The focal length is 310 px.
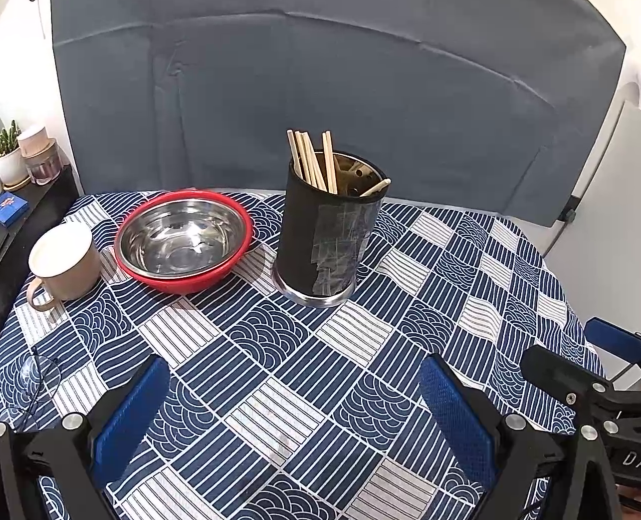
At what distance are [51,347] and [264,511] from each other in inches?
11.97

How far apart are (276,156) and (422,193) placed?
0.300 meters

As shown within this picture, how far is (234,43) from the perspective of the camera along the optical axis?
1.132ft

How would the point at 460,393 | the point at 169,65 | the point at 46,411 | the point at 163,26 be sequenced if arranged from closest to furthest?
the point at 460,393 < the point at 46,411 < the point at 163,26 < the point at 169,65

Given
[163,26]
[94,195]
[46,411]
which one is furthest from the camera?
[94,195]

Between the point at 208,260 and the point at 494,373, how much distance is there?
418 mm

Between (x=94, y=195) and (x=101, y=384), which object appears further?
(x=94, y=195)

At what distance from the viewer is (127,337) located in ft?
0.972

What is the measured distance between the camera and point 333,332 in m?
0.364

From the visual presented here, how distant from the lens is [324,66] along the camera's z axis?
393mm

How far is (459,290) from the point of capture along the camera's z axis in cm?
46.1

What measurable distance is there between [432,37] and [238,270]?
0.463 m

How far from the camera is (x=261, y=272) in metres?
0.409

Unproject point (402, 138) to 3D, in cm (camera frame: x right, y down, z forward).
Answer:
(14.6, -21.2, 49.9)

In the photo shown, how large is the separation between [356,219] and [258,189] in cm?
28.7

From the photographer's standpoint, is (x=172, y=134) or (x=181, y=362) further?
(x=172, y=134)

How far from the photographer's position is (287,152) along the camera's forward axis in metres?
0.492

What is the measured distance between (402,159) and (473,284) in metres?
0.253

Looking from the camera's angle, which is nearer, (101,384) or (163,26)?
(101,384)

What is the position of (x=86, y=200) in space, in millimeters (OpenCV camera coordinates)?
(-432, -116, 449)

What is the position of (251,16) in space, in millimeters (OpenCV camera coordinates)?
(-85, -338, 320)

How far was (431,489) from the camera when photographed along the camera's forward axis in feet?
0.787

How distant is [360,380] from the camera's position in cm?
32.4
